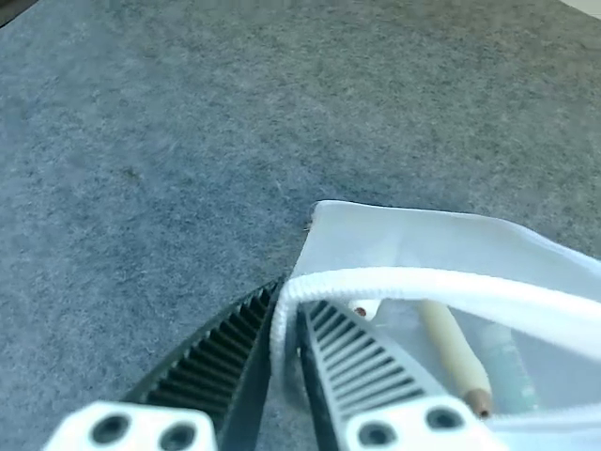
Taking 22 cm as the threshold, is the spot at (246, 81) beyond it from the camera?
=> yes
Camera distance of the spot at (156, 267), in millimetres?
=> 284 mm.
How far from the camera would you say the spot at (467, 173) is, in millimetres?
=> Estimated at 318 mm.
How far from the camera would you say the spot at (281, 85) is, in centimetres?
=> Approximately 35 cm.
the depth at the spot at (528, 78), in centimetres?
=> Approximately 36 cm.
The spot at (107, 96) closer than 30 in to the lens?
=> yes
